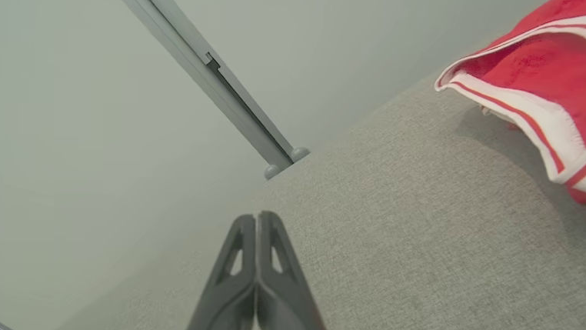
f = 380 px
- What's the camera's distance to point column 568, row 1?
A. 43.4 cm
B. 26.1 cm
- B.
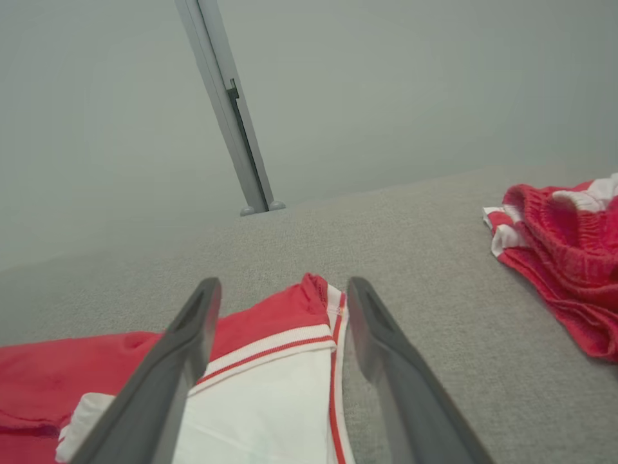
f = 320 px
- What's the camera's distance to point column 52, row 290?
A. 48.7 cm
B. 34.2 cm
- B.
